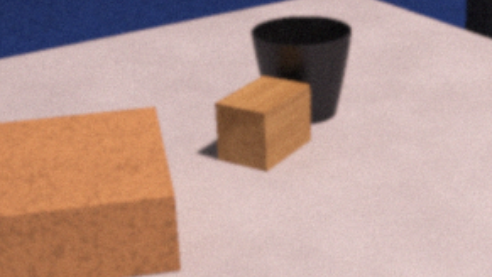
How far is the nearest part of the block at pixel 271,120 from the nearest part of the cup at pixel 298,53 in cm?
0.7

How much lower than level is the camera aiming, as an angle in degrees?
24

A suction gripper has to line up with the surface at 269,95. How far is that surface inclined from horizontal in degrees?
0

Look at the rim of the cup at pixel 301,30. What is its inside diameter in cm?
5.5

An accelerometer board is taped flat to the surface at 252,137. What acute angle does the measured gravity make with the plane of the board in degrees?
0

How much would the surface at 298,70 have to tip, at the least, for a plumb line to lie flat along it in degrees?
10

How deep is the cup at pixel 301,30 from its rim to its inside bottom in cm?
4.5

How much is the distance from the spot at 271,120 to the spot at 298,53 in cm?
5.3

